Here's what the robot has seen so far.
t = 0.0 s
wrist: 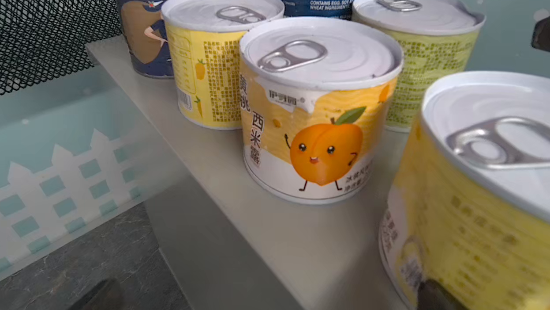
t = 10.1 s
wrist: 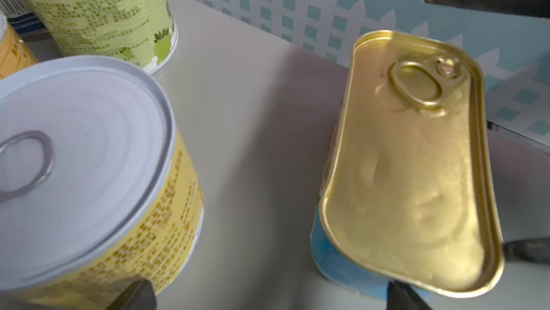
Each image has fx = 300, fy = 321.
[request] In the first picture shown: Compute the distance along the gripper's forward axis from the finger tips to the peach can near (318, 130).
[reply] 47mm
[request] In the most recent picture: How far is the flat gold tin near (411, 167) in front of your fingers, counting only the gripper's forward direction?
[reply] 27mm
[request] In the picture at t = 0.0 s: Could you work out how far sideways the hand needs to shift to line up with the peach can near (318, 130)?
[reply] right 23mm
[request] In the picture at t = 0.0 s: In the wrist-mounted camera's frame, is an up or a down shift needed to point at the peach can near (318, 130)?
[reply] up
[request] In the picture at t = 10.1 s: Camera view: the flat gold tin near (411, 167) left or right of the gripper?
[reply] right
